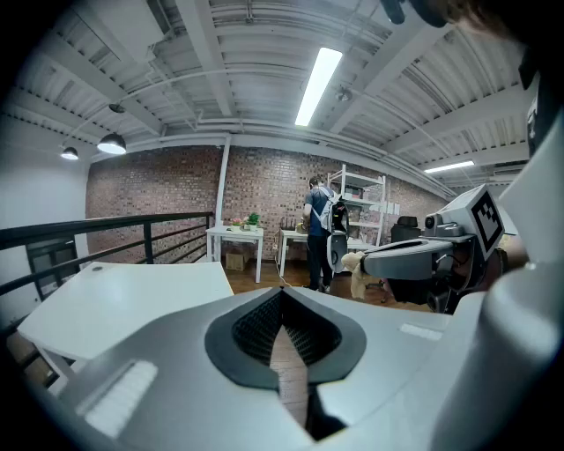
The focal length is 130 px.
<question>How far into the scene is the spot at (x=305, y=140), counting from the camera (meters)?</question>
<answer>2.60 metres.</answer>
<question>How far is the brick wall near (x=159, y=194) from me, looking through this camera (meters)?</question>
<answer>2.32 metres.</answer>
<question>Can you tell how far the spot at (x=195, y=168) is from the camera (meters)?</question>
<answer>2.41 metres.</answer>
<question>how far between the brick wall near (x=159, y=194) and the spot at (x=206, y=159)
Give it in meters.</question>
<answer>1.35 metres.</answer>
